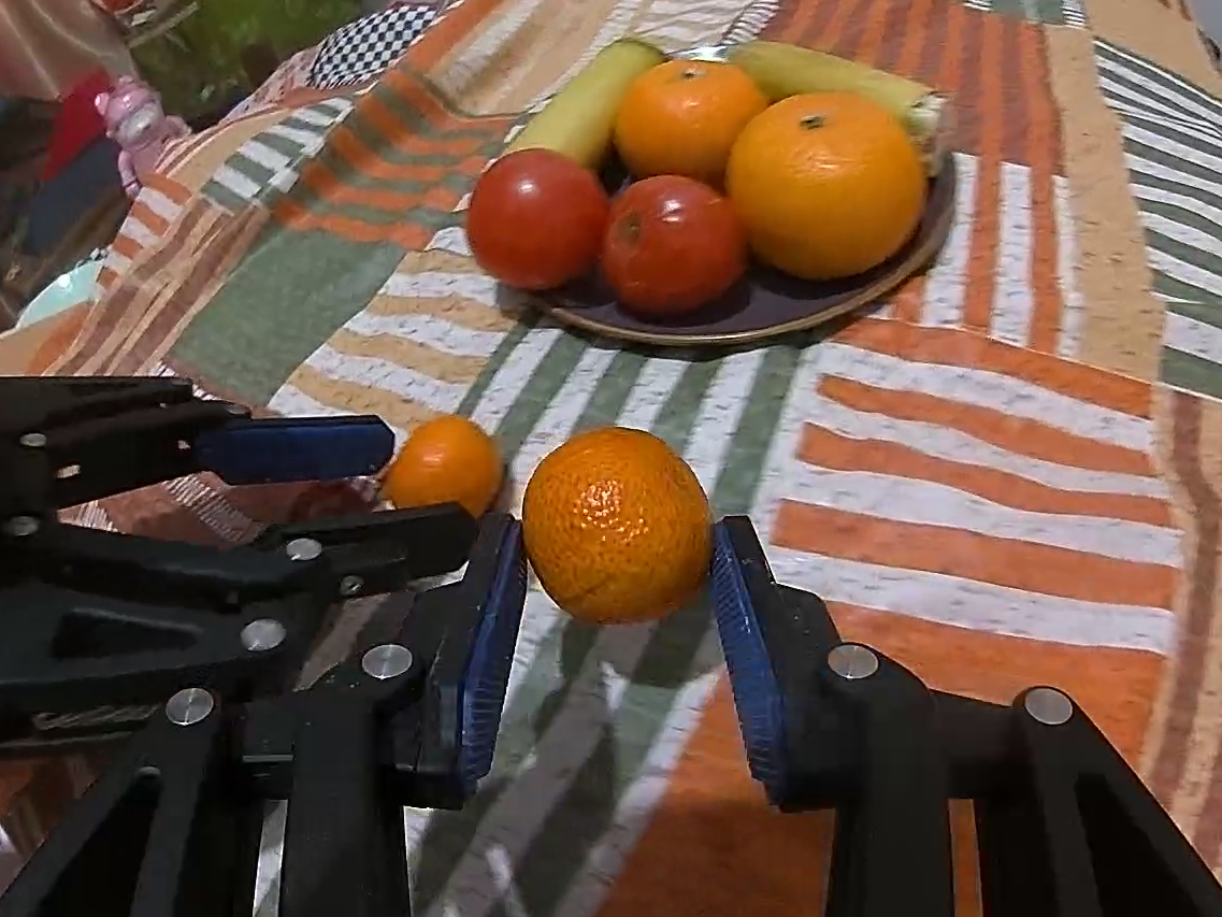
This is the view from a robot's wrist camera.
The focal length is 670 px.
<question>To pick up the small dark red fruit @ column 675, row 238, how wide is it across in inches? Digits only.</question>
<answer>1.8</answer>
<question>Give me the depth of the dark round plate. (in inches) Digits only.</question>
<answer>8.5</answer>
